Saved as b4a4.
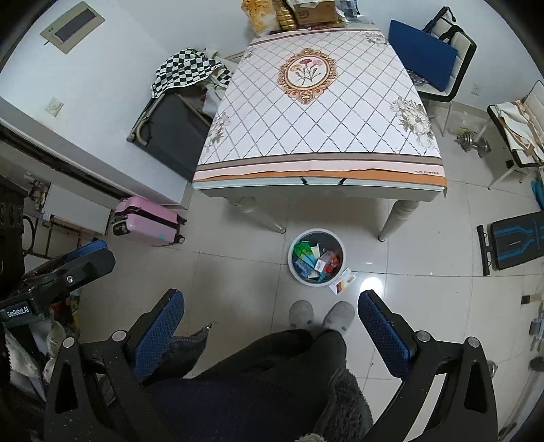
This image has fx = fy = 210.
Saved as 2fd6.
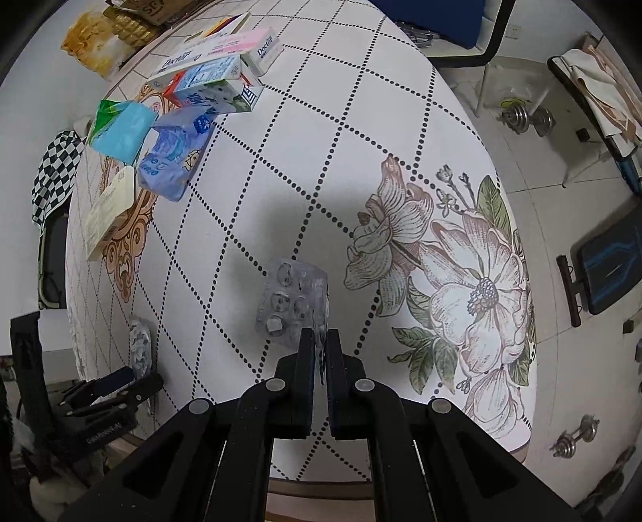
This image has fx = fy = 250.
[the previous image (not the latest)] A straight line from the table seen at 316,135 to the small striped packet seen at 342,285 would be 82.9 centimetres long.
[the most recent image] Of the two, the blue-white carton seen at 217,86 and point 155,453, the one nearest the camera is point 155,453.
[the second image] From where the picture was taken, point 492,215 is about 12.4 centimetres away.
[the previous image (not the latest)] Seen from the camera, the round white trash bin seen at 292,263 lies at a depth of 93.0 centimetres.
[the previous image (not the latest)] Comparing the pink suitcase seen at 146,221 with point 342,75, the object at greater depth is the pink suitcase seen at 146,221.
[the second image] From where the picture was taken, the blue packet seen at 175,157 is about 18.0 centimetres away.
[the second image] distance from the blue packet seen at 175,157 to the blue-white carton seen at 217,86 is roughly 7.5 centimetres
